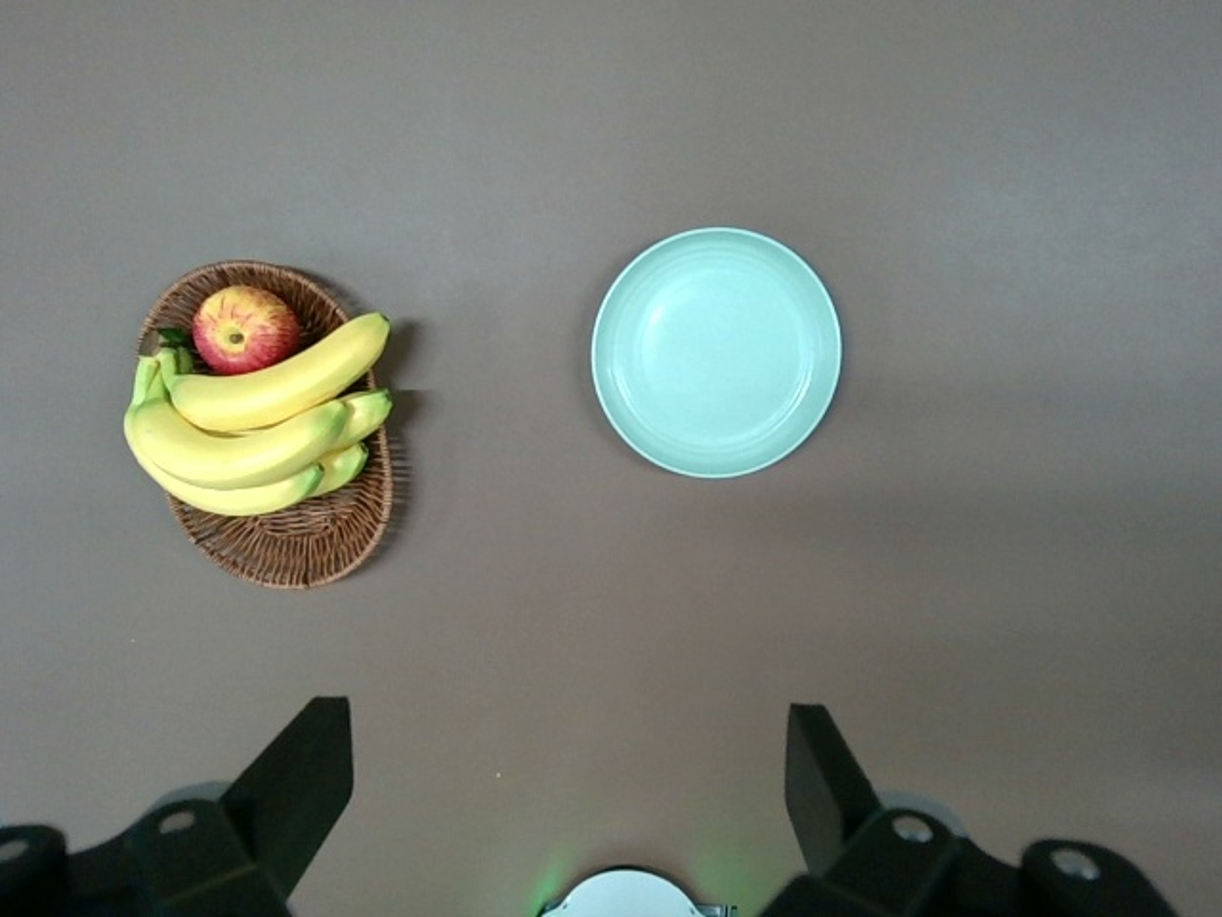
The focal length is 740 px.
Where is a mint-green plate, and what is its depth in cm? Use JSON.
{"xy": [715, 354], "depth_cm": 61.0}
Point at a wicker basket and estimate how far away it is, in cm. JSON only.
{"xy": [308, 545], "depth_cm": 66.2}
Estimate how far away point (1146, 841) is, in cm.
68.6
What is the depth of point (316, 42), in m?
0.58
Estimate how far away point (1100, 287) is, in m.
0.58
